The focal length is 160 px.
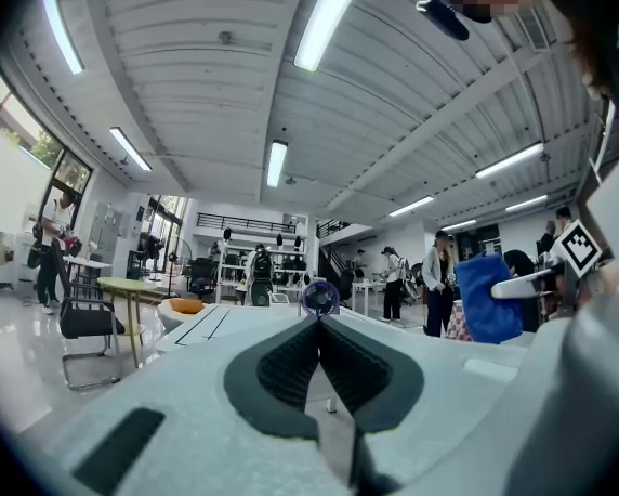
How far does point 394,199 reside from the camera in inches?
150.05

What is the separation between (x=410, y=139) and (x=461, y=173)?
1.673 m

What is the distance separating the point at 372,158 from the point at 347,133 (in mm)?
710

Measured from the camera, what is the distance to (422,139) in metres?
1.637

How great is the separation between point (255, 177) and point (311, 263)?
2.421m

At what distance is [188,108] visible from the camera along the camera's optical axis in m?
1.450

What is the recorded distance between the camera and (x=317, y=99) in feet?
4.814

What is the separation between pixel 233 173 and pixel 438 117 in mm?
3644

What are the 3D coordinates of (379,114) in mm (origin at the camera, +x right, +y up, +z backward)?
(864, 1674, -1560)

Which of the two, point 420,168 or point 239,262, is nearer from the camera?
point 420,168

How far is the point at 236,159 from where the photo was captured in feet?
8.561

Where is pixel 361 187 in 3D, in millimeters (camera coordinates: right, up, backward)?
(1081, 1239, -3128)

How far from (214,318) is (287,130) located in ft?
7.862

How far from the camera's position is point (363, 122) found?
68.41 inches

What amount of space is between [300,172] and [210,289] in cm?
317.4

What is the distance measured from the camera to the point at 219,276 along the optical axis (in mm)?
3131

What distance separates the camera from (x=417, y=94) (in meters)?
1.161

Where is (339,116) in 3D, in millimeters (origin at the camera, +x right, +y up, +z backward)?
(364, 1680, -1692)

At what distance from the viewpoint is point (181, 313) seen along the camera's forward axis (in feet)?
6.525

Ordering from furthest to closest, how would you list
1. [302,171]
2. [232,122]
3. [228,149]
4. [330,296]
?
1. [302,171]
2. [228,149]
3. [232,122]
4. [330,296]

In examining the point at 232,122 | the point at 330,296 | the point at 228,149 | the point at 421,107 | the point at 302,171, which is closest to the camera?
the point at 330,296

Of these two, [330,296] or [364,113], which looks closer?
[330,296]

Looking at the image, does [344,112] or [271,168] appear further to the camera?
[271,168]
